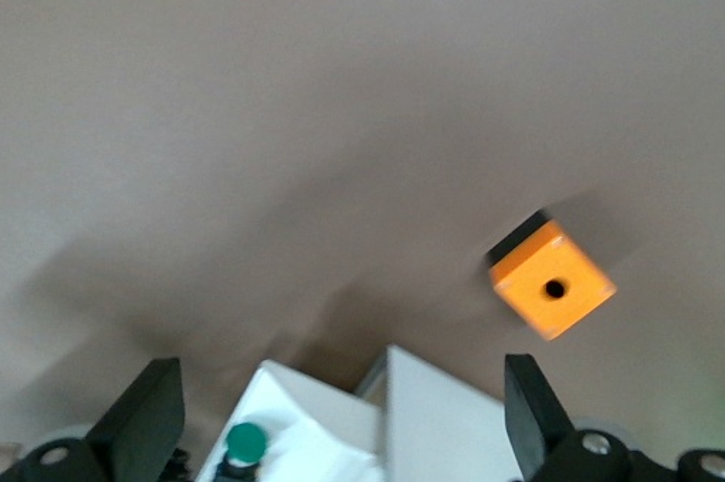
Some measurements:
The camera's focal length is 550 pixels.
How big is the gap between the gripper tips and the orange box at (x=552, y=277)? Tell me briefly.
=> 354 millimetres.
Lining up with the drawer at (x=305, y=455) — what's the left/right and up/down move for the gripper? Tell me briefly.
=> Slide 56 millimetres left and 252 millimetres down.
how much up/down does the arm need to go, in the gripper's frame, to face the button at (x=246, y=444) straight on
Tell me briefly.
=> That's 231 millimetres down, gripper frame.
How much lateral travel brings the tool tip in line with the button at (x=246, y=444)? Tell me briefly.
=> About 108 millimetres left, I think.
Determine the axial distance between the fingertips and the drawer at (x=305, y=455). Tell me briefly.
=> 324 millimetres or so.
The button at (x=246, y=444): how far in front of the fingers, along the direction the hand points? Tell me briefly.
=> Close to 310 millimetres.
